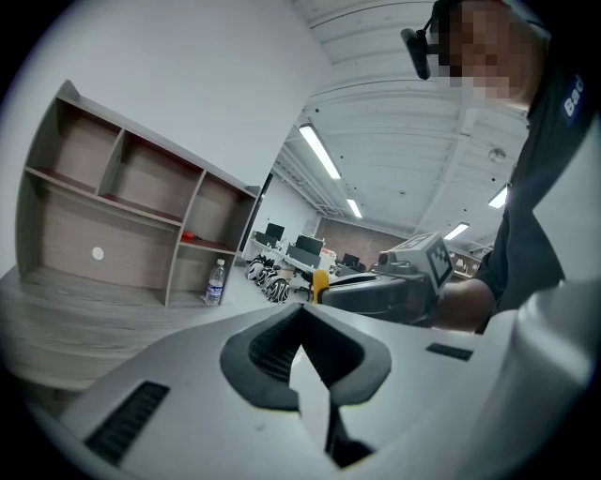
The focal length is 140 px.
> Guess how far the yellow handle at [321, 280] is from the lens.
0.16 meters
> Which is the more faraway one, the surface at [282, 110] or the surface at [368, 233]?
The surface at [368, 233]
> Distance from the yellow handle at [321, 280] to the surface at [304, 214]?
5.13 meters
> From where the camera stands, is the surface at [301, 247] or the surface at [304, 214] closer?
The surface at [301, 247]
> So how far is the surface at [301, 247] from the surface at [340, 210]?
2.43 meters
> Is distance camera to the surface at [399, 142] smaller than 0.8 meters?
No
